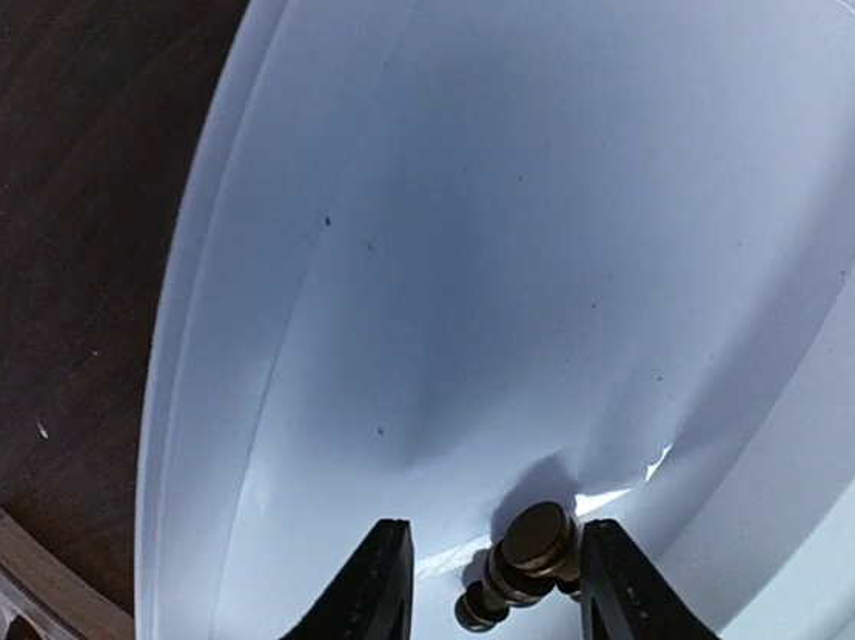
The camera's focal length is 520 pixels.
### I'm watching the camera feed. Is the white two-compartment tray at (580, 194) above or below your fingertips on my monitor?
above

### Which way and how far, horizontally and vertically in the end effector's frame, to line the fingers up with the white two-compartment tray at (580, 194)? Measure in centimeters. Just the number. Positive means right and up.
[1.5, 6.2]

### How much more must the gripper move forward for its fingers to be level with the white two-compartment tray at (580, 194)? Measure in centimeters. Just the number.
2.6

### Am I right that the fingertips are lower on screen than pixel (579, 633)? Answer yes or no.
no

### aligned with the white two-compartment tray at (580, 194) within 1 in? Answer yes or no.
no

